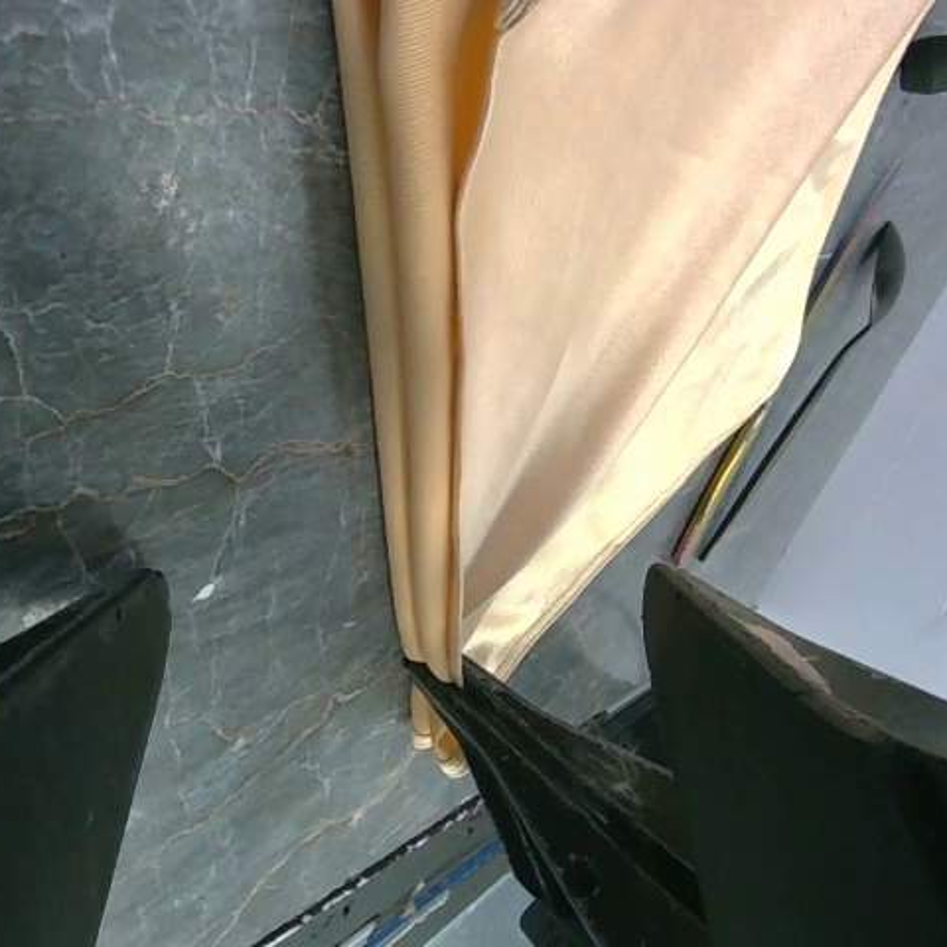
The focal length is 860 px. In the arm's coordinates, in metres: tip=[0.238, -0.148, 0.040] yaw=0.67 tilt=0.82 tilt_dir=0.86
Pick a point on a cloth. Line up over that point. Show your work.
Cloth: at (604, 146)
Spot straight below the gripper: (272, 489)
Gap right in the image ≈ 0.099 m
Gap up in the image ≈ 0.040 m
Image right, in the arm's axes = (cos(yaw), sin(yaw)) = (cos(0.67), sin(0.67)) = (0.784, 0.621)
Image up, in the arm's axes = (-sin(yaw), cos(yaw)) = (-0.621, 0.784)
Move = gap right × image right + gap up × image up = 0.099 × (0.784, 0.621) + 0.040 × (-0.621, 0.784) = (0.053, 0.093) m
New position = tip + move = (0.238, -0.148) + (0.053, 0.093) = (0.291, -0.055) m
Length of the move = √(0.053² + 0.093²) = 0.107 m
Lined up before moving (within 0.02 m)? 0.107 ≥ 0.02, so no
